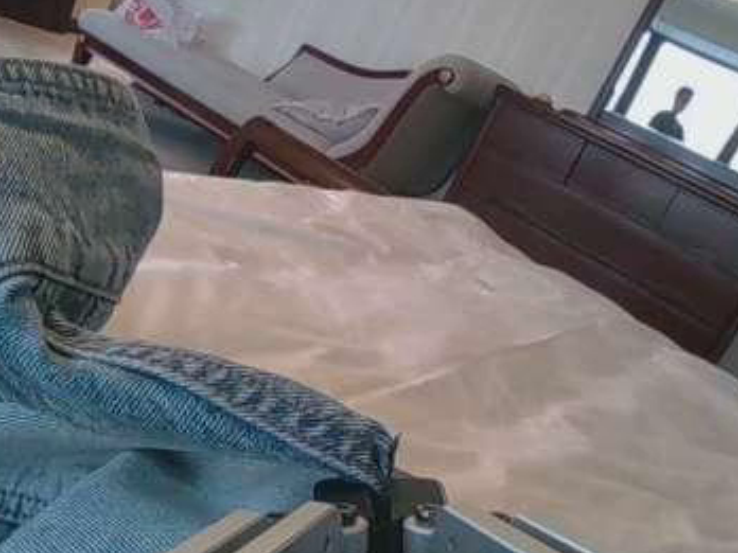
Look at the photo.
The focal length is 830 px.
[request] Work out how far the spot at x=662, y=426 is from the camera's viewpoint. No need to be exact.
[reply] 1.0 m
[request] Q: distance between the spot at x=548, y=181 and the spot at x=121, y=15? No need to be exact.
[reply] 2.1 m
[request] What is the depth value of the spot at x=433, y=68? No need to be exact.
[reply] 3.0 m
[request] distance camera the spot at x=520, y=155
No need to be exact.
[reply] 3.1 m
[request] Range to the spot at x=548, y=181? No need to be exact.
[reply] 3.1 m
